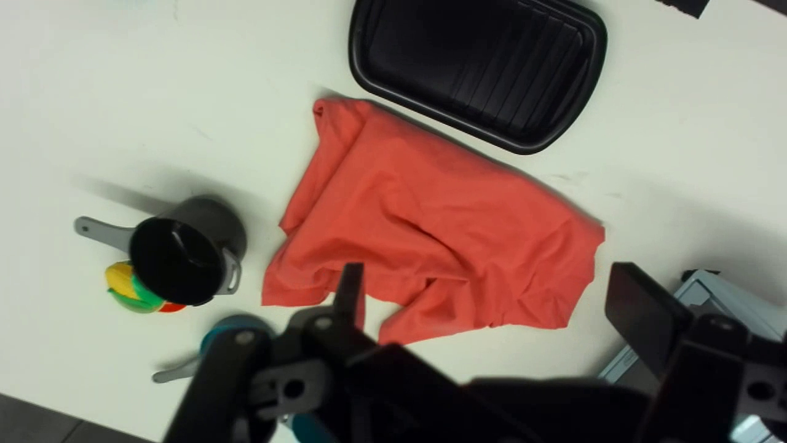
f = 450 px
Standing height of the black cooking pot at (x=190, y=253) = 8.7 cm
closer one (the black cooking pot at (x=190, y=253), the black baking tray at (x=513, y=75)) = the black baking tray
